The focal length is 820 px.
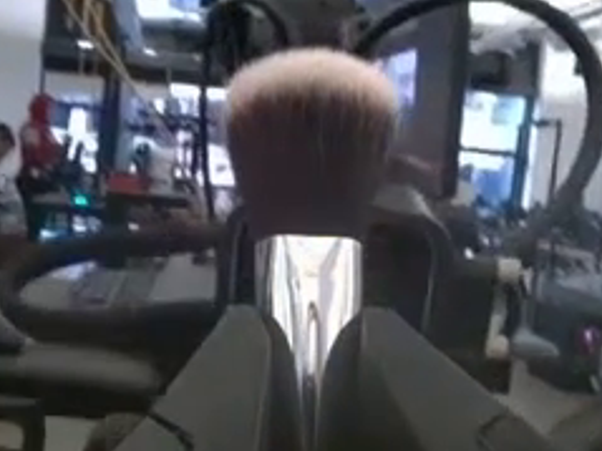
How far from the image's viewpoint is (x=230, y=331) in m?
0.097

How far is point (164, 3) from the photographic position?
15.962ft

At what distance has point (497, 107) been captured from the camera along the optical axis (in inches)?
194.41

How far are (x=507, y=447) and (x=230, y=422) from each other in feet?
0.079

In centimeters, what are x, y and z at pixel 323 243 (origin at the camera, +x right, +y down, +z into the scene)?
(0.3, 0.2, 10.3)

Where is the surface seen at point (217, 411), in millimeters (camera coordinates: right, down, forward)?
(-8, 17, 75)

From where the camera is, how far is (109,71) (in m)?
4.848

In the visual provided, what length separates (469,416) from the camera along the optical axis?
0.253 ft

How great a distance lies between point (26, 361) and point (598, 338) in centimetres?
423.8

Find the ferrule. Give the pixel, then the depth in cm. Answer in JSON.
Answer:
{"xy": [308, 343], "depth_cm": 9.8}

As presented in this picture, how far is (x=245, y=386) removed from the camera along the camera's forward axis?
0.268ft

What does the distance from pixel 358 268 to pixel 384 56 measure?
2.998 ft

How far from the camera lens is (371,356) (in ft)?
0.300

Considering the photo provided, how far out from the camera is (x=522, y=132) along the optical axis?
4.932m
